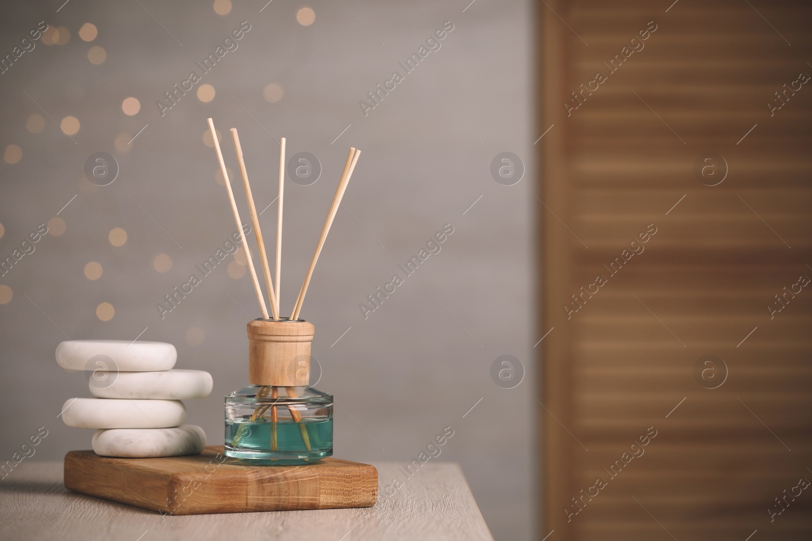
For the wooden diffuser cap at (279, 352), the width is 1.8 inches.
The estimate for the length of the wooden serving board at (221, 483) is 8.0 inches.
The overall length of the bundle of reed sticks at (264, 259) works out to 8.7 inches.
End to end, the reed diffuser at (277, 350) spans about 8.7 inches.
Along the camera's viewing axis, the wooden serving board at (221, 483) is 27.6 inches out.
The white flat pebble at (124, 413) and the reed diffuser at (277, 350) are 4.7 inches apart.
Tip to tip, the white flat pebble at (124, 413) measures about 3.4 inches.
